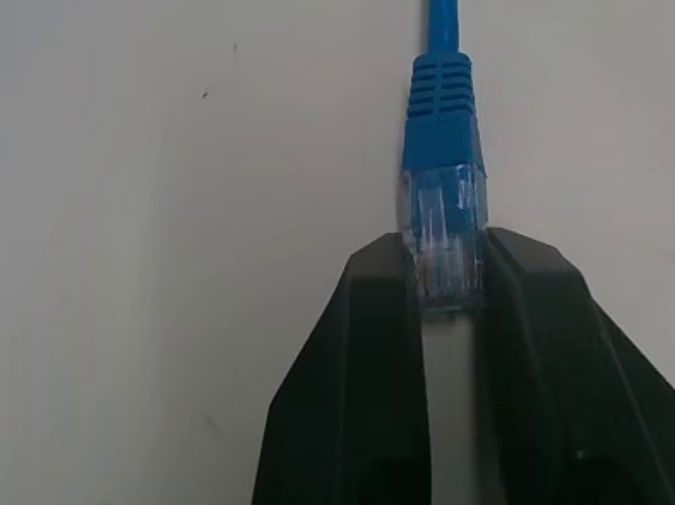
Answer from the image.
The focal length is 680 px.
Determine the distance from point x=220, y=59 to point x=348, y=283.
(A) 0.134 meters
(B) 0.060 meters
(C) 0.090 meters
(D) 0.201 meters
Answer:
(B) 0.060 meters
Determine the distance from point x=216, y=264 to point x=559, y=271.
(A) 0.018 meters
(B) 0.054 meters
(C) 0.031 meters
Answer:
(B) 0.054 meters
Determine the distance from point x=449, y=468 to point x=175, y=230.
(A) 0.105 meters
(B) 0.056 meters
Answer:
(B) 0.056 meters
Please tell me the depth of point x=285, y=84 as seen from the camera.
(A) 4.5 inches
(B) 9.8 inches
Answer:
(A) 4.5 inches
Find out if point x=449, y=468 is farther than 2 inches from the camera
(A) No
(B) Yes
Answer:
(B) Yes
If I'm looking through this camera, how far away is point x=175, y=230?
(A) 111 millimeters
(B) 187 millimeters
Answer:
(A) 111 millimeters
